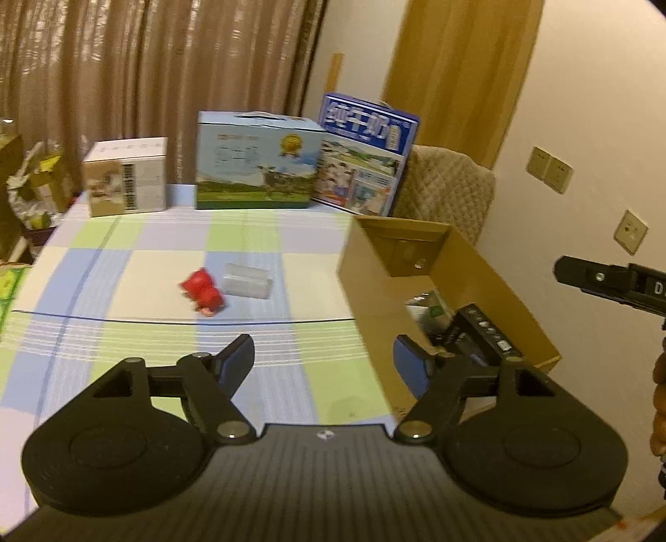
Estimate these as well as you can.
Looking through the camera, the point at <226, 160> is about 602 mm away.
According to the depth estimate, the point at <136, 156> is 518 mm from the camera.
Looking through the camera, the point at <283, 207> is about 728 mm away.
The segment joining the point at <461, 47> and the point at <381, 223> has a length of 631 mm.
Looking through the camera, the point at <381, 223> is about 520 mm away.
